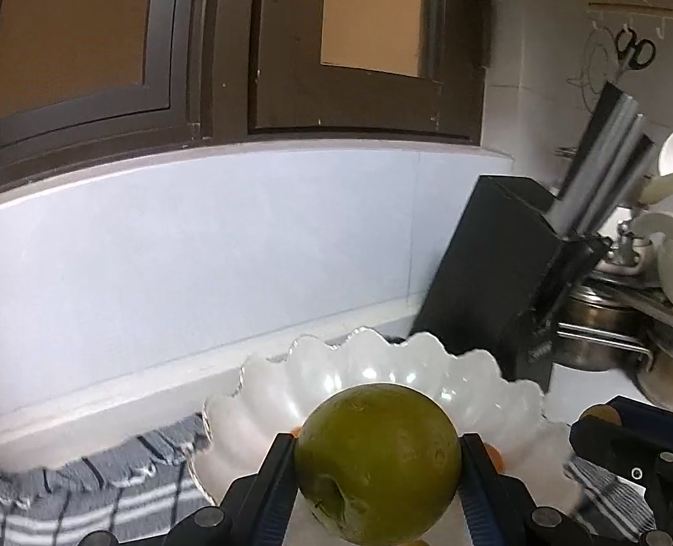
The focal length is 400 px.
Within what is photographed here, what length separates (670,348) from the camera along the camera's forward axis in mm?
331

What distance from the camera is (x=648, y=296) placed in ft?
1.19

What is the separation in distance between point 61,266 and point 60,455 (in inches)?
7.16

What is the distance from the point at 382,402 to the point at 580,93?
595 millimetres

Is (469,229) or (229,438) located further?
(469,229)

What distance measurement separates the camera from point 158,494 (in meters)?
0.27

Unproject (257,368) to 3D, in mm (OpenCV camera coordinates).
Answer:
(-71, 83, 339)

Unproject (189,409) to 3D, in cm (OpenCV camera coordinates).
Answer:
(-15.0, 13.1, 35.9)

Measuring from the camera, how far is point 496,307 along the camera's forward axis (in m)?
0.35

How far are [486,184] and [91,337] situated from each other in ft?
1.27

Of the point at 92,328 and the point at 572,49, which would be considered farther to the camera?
the point at 572,49

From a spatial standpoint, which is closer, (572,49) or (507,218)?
(507,218)

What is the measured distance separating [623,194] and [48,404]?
1.863 feet

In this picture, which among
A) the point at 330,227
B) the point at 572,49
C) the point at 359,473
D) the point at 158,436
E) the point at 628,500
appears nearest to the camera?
the point at 359,473

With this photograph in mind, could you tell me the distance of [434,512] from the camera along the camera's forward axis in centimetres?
8.7

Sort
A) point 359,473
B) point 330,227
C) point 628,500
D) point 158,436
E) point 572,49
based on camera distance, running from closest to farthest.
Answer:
1. point 359,473
2. point 628,500
3. point 158,436
4. point 330,227
5. point 572,49

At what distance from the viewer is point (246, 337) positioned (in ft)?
1.32

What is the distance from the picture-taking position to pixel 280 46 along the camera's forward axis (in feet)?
1.24

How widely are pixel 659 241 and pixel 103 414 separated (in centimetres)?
65.0

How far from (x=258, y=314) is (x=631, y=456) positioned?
0.35 meters

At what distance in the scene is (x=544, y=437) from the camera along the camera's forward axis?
0.864ft

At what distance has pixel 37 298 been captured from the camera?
0.890 feet

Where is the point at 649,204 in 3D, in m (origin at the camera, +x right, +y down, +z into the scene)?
(0.357, -0.099, 0.352)
